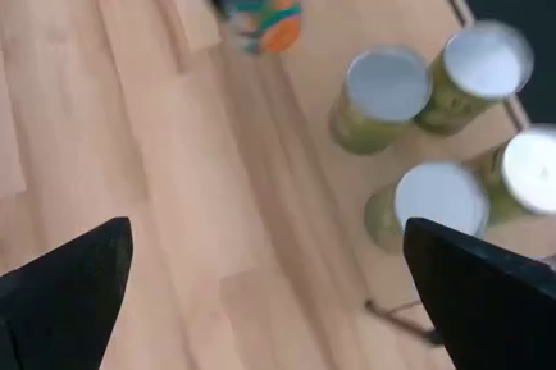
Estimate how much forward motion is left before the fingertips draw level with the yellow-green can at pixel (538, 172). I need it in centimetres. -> about 19.6 cm
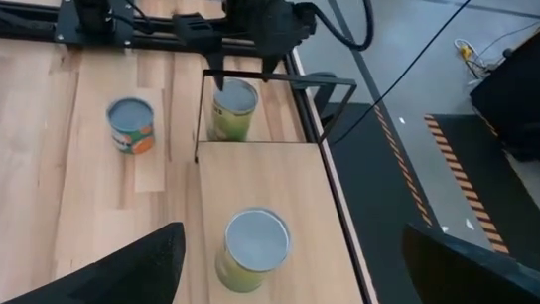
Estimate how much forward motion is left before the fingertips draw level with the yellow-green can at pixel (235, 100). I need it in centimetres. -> about 38.9 cm
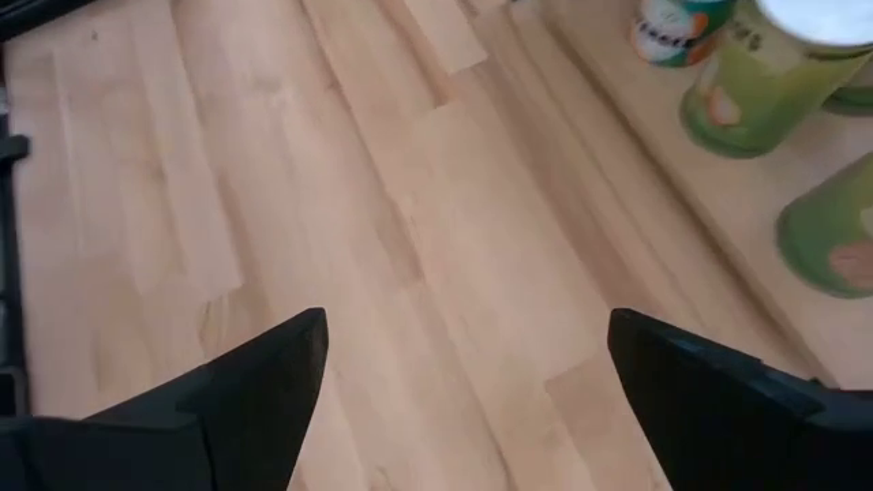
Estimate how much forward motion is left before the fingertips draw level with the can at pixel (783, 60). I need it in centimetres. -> about 14.1 cm
